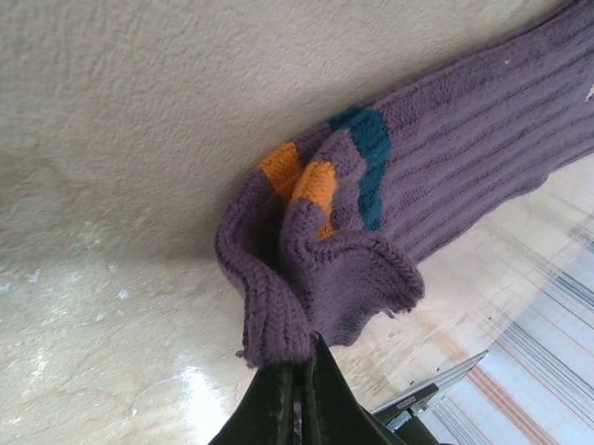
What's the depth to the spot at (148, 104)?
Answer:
2.5 inches
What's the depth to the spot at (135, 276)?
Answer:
3.4 inches
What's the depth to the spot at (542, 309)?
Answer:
24.0 inches
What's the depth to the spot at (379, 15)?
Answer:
3.2 inches
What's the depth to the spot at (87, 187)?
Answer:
2.6 inches
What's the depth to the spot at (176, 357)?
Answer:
4.6 inches
